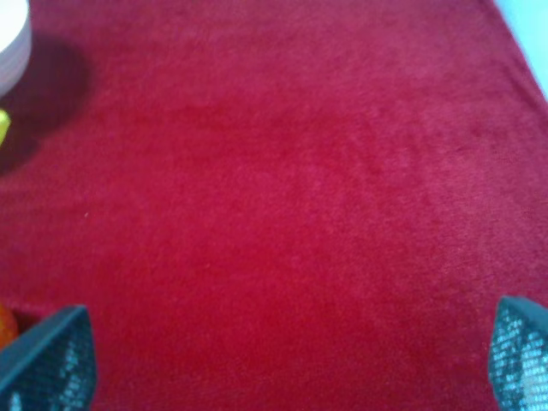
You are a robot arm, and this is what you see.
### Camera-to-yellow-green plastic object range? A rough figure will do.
Close to 442 millimeters.

